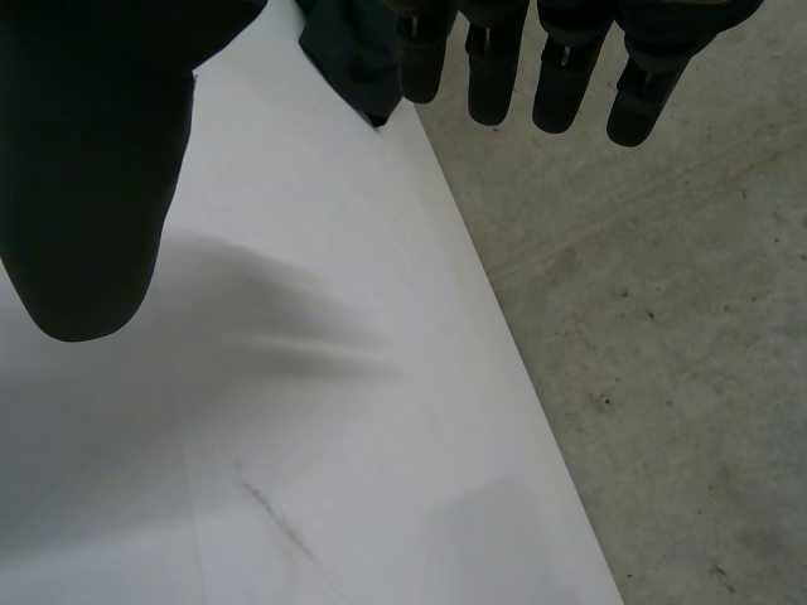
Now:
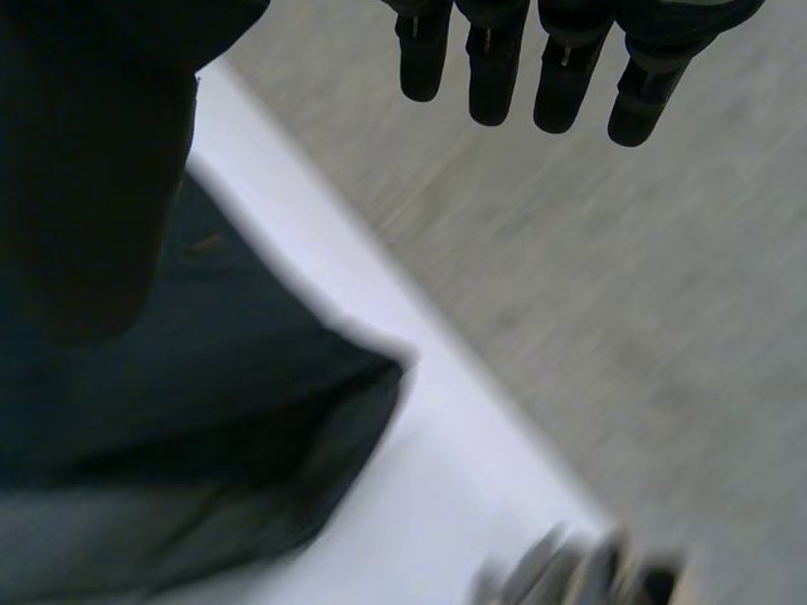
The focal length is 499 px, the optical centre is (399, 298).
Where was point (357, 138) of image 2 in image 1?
[510, 183]
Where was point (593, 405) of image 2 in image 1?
[668, 518]
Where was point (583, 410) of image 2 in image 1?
[655, 519]
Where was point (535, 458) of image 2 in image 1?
[593, 549]
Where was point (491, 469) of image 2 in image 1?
[562, 540]
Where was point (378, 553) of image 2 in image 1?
[481, 573]
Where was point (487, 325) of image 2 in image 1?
[580, 400]
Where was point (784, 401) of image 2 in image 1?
out of view
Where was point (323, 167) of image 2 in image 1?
[466, 198]
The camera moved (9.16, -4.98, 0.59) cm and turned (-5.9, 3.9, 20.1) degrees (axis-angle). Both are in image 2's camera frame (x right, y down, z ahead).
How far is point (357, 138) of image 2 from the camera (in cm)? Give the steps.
Match in image 1: (510, 183)
Lens distortion: small
Without the rotation = (510, 183) rotated by (5.9, -3.9, -20.1) degrees = (422, 103)
Shift in x = 422 - 357 = 65 px
Pixels from centre = 422 - 399 = 23 px
Depth = (focal length × move right - pixels from centre × move ahead) / shift = (499 × 9.16 - 23 × 0.59) / 65 = (4570.84 - 13.57) / 65 = 4557.27 / 65 = 70.1 cm
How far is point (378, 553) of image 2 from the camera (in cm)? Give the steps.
Match in image 1: (481, 573)
Lens distortion: small
Without the rotation = (481, 573) rotated by (5.9, -3.9, -20.1) degrees = (520, 471)
Shift in x = 520 - 378 = 142 px
Pixels from centre = 520 - 399 = 121 px
Depth = (focal length × move right - pixels from centre × move ahead) / shift = (499 × 9.16 - 121 × 0.59) / 142 = (4570.84 - 71.39) / 142 = 4499.45 / 142 = 31.7 cm
